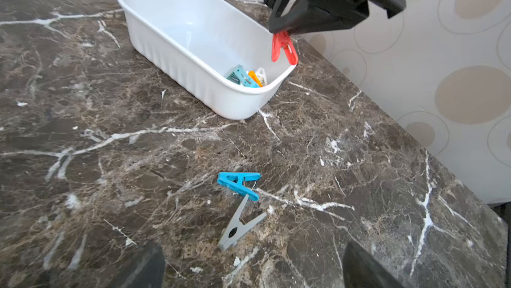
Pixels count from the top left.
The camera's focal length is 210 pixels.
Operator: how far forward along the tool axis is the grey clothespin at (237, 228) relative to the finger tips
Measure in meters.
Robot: 0.077 m
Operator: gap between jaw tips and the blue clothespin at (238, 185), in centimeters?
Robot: 13.1 cm
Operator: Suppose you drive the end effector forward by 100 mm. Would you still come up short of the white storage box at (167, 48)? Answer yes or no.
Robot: yes
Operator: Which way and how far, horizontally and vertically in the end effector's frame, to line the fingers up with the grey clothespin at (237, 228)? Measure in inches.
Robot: left by 0.6 in, down by 2.9 in
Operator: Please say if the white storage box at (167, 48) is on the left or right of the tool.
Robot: left
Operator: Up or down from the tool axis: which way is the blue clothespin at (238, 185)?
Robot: down
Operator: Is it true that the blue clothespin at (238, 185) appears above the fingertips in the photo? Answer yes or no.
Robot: yes
